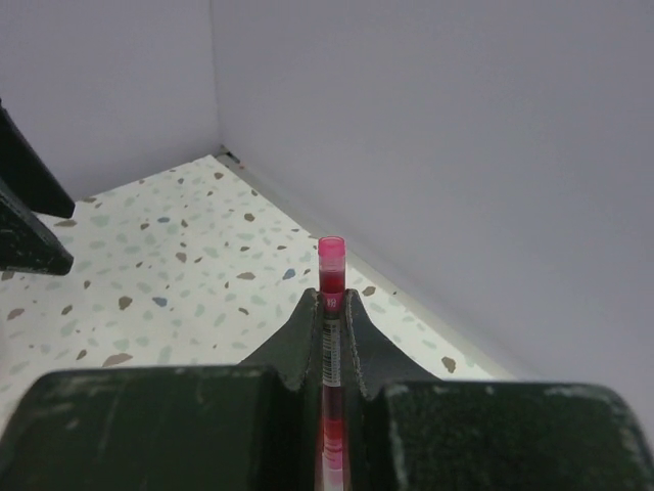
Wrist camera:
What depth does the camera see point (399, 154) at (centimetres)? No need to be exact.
Roughly 45cm.

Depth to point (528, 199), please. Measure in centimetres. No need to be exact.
Roughly 36cm.

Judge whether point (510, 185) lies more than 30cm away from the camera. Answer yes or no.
Yes.

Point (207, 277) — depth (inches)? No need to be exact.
Roughly 19in.

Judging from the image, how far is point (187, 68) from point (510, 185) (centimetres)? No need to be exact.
Roughly 51cm.

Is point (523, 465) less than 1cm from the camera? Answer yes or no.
No.

